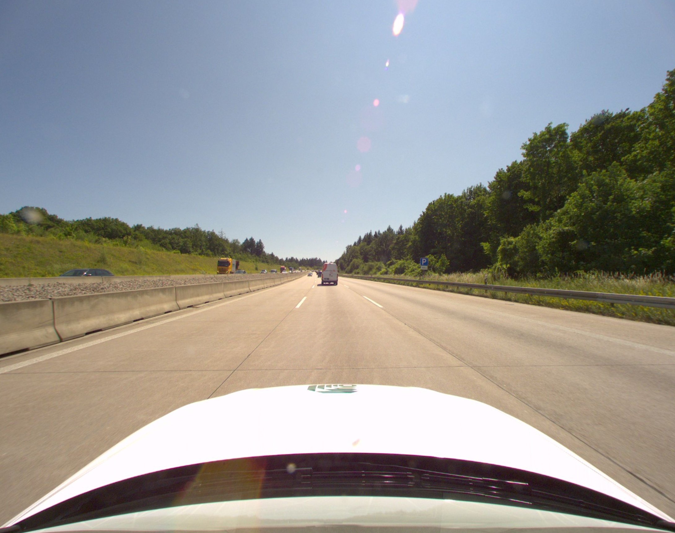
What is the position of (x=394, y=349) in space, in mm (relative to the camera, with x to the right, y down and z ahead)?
(1112, 1614, 5914)

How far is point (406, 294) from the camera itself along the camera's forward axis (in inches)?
824

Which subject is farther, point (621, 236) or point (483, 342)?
point (621, 236)

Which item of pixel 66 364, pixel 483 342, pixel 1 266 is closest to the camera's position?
pixel 66 364

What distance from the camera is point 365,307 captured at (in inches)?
513

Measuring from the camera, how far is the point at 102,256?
43358 millimetres

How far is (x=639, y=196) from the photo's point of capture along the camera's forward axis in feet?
65.6

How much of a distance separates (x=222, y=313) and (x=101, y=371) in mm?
6961

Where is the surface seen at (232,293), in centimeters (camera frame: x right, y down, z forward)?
(-720, 182, 2026)

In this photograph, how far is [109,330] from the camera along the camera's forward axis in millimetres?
8145

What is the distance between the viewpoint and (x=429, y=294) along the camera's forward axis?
65.7 ft

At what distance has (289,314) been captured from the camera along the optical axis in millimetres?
11061

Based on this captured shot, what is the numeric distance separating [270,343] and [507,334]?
18.2 ft

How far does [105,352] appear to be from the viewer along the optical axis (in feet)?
19.3

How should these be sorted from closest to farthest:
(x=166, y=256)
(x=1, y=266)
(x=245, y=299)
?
(x=245, y=299), (x=1, y=266), (x=166, y=256)

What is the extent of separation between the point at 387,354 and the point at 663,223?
74.4ft

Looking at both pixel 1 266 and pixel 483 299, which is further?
pixel 1 266

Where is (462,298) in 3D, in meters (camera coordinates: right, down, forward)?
(7.04, 1.79, 17.23)

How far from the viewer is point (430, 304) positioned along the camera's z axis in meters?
13.9

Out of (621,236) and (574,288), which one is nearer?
(574,288)

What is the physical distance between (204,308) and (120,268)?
136 ft

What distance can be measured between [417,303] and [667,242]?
1432cm

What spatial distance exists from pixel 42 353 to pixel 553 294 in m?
16.4
